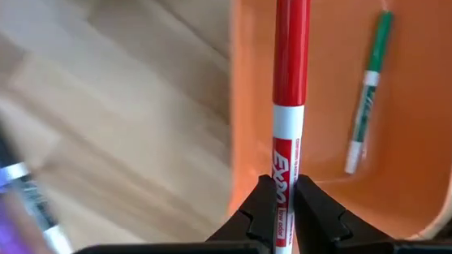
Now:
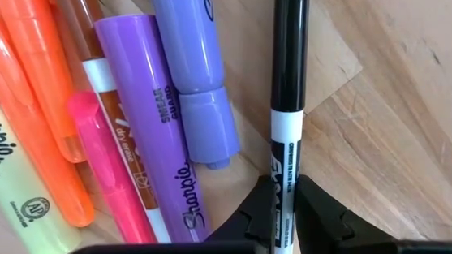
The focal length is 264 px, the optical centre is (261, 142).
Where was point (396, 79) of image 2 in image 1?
[80, 144]
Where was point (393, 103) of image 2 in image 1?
[84, 152]
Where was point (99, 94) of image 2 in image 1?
out of view
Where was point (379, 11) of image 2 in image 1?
[61, 124]
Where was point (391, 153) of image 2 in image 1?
[96, 171]
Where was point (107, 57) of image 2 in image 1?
out of view
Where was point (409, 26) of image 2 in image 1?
[75, 126]
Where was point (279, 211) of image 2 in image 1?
on the gripper
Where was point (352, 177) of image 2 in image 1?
[85, 185]
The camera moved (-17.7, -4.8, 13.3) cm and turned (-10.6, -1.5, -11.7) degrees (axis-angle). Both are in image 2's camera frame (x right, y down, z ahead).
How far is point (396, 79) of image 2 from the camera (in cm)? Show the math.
Match in image 1: (80, 144)
Lens distortion: small
Corrected for the turn = (80, 144) rotated by (10.6, 1.5, 11.7) degrees = (93, 59)
Shift in x = 93 - 396 = -303 px
Pixels from centre = 93 - 261 = -168 px
Depth = (focal length * move right - pixels from centre * move ahead) / shift = (264 * (-17.7) - (-168) * 13.3) / (-303) = (-4672.8 - (-2234.4)) / (-303) = -2438.4 / (-303) = 8.0 cm
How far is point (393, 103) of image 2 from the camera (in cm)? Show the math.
Match in image 1: (84, 152)
Lens distortion: small
Corrected for the turn = (84, 152) rotated by (10.6, 1.5, 11.7) degrees = (97, 68)
Shift in x = 97 - 393 = -296 px
Pixels from centre = 97 - 261 = -164 px
Depth = (focal length * move right - pixels from centre * move ahead) / shift = (264 * (-17.7) - (-164) * 13.3) / (-296) = (-4672.8 - (-2181.2)) / (-296) = -2491.6 / (-296) = 8.4 cm
